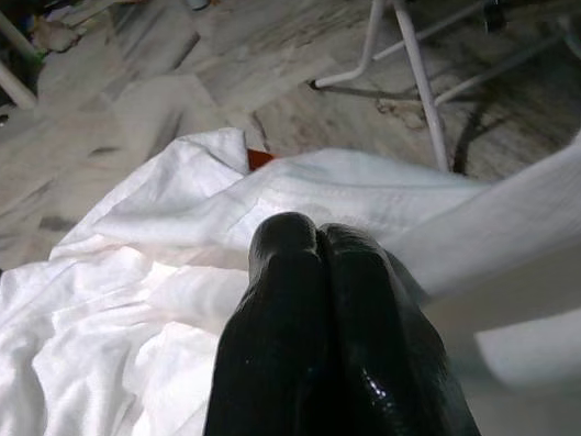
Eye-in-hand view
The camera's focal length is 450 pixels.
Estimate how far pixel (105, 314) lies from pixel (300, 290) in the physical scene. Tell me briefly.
I'd say 18.3 centimeters.
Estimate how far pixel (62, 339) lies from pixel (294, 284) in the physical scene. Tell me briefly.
I'd say 19.9 centimeters.
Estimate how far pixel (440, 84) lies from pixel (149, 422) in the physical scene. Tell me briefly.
I'd say 107.7 centimeters.
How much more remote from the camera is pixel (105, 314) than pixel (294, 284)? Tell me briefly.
About 15.2 centimeters.
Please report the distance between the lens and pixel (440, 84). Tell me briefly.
Close to 108.5 centimeters.
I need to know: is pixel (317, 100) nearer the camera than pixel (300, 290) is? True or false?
False
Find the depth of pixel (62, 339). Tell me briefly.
About 21.9 centimeters.
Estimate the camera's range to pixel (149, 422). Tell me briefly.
Depth: 18.9 centimeters.
